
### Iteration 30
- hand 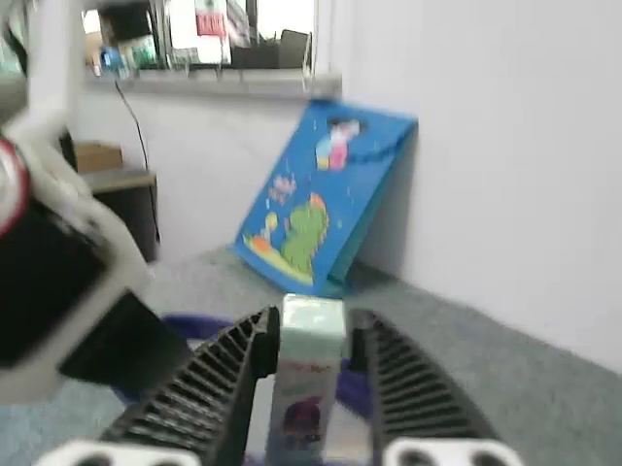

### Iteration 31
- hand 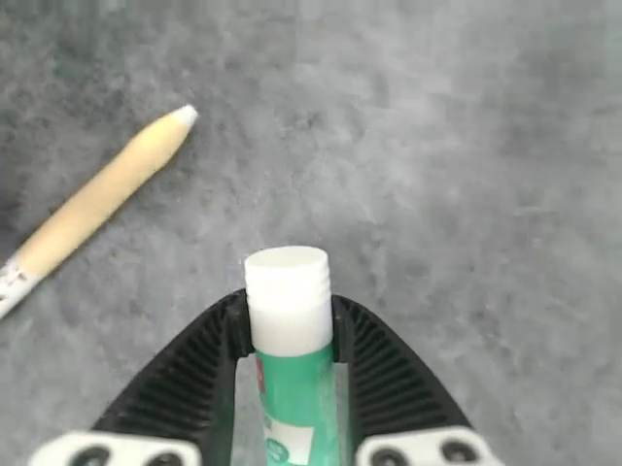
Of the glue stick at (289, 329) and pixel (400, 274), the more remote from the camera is pixel (400, 274).
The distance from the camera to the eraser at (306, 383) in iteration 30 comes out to 12.2 centimetres.
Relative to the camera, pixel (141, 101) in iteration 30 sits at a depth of 95.2 centimetres.
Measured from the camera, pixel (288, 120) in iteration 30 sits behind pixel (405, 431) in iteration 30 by 55.9 centimetres.
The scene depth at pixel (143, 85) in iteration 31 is 13.8 centimetres.
